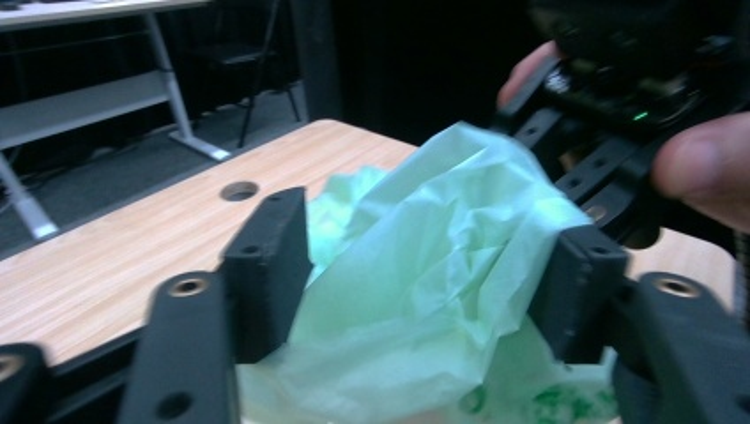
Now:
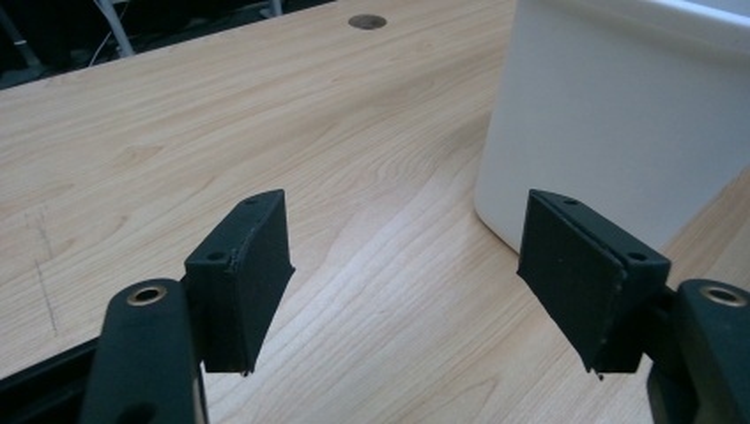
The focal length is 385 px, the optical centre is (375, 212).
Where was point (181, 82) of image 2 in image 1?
[20, 306]
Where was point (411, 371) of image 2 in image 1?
out of view
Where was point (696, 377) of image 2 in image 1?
on the gripper
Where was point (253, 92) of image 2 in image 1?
[105, 307]
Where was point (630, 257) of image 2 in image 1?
on the gripper
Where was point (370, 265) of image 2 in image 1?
out of view
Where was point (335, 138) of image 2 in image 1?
hidden
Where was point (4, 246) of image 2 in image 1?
out of view
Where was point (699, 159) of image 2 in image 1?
out of view
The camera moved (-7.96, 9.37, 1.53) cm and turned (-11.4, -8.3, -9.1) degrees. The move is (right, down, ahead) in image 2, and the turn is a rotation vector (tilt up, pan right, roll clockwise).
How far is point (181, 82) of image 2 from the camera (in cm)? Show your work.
Same point in image 1: (20, 306)
Lens distortion: small
Without the rotation = (20, 306) rotated by (11.4, 8.3, 9.1) degrees = (112, 176)
Parallax in y = 176 - 82 = 94 px
Pixels from centre = 176 - 212 = -36 px
Depth = (focal length * move down - pixels from centre * move ahead) / parallax = (385 * 9.37 - (-36) * 1.53) / 94 = (3607.45 - (-55.08)) / 94 = 3662.53 / 94 = 39.0 cm
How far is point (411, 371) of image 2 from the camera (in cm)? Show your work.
Same point in image 1: out of view, so can't triangulate
Depth ~ 19.4 cm
